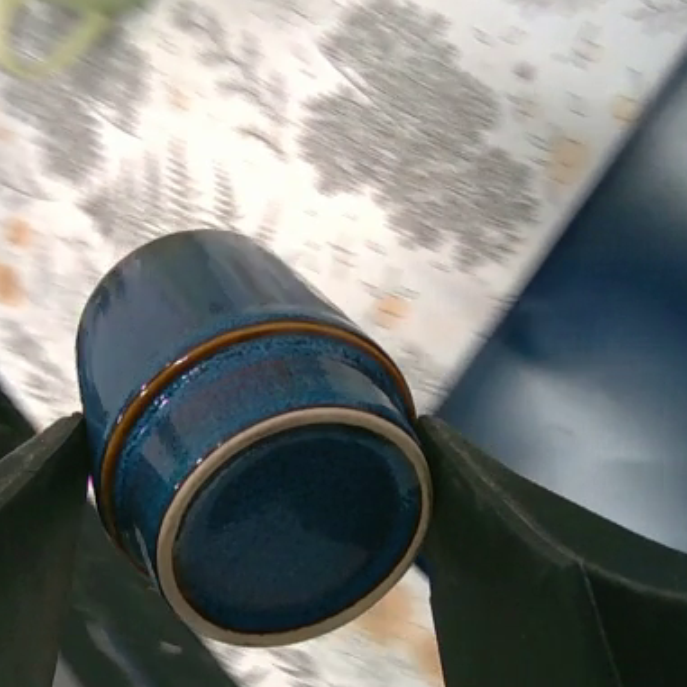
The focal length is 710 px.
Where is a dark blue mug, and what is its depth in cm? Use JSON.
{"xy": [262, 471], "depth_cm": 11.0}
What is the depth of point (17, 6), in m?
0.450
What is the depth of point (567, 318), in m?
0.277
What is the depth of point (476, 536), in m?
0.099
